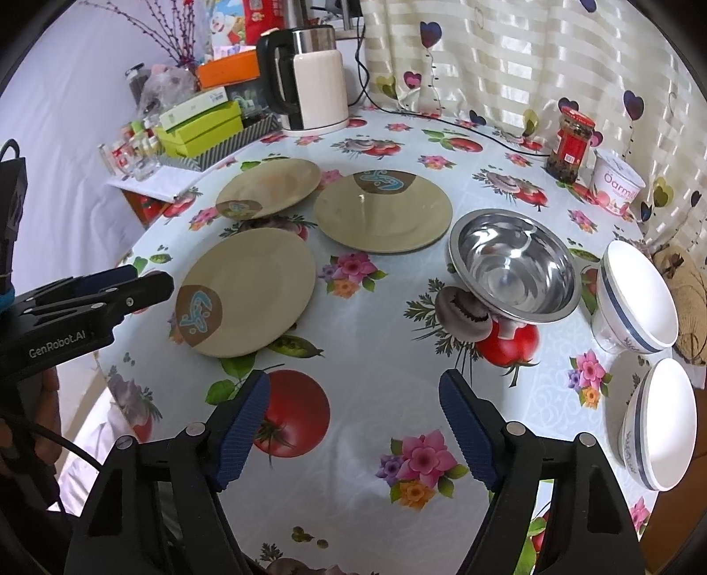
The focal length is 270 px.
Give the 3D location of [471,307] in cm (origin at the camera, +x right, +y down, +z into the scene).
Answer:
(10.2, 0.6, 21.8)

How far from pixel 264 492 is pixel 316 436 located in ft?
0.192

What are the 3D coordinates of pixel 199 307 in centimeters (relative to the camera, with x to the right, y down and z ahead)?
(-14.9, 0.6, 23.6)

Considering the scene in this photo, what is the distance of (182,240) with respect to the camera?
0.314 m

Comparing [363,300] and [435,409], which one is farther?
[363,300]

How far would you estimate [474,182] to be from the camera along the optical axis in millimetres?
328

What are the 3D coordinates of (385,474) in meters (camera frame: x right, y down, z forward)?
(0.022, 0.114, 0.152)

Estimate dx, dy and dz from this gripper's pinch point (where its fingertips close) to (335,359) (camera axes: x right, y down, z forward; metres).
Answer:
(-0.014, 0.008, 0.074)

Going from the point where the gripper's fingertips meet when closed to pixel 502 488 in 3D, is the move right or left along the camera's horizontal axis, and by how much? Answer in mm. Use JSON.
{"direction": "right", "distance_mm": 36}

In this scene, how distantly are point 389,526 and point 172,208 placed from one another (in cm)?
50.0

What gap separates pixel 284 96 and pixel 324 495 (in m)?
0.579

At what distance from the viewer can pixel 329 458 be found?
0.529 ft

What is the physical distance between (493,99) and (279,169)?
1.516 ft

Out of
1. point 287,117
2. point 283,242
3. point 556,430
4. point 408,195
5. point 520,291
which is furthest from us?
point 287,117

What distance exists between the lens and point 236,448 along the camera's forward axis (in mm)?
73

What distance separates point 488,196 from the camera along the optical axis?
0.307 metres

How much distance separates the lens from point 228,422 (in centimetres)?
7.4

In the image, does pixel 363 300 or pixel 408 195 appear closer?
pixel 363 300

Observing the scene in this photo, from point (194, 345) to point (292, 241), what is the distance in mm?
137

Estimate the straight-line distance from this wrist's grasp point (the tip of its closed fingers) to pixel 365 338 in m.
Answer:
0.083

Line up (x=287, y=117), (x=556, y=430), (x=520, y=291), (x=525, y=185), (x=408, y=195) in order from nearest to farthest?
1. (x=556, y=430)
2. (x=520, y=291)
3. (x=408, y=195)
4. (x=525, y=185)
5. (x=287, y=117)

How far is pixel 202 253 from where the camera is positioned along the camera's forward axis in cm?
29.1

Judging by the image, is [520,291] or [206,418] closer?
[206,418]

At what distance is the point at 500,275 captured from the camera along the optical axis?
23.2 centimetres

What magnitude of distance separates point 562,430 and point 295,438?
20.5 cm

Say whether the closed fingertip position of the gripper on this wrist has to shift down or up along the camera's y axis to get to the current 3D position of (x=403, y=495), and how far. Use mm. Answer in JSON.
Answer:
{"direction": "down", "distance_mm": 90}

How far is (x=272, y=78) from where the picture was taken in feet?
1.057
